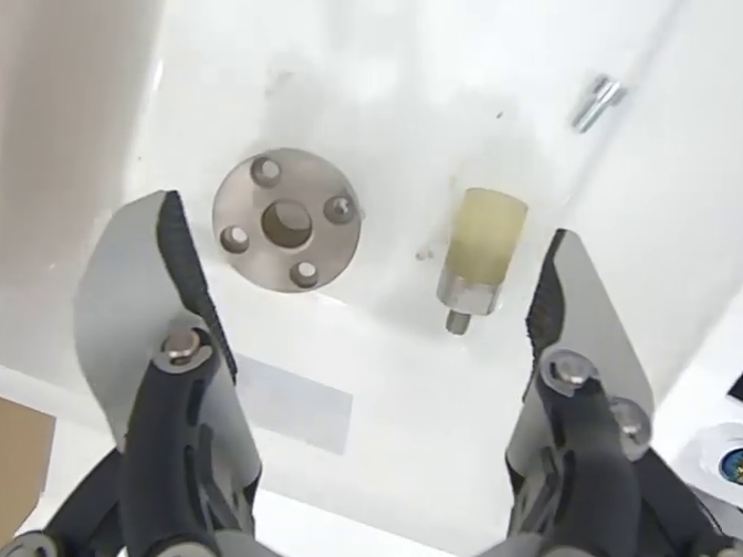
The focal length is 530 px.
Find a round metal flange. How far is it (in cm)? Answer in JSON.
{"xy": [284, 212], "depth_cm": 19.2}
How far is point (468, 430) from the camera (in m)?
0.25
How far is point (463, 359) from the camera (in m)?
0.24
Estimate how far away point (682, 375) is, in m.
0.24
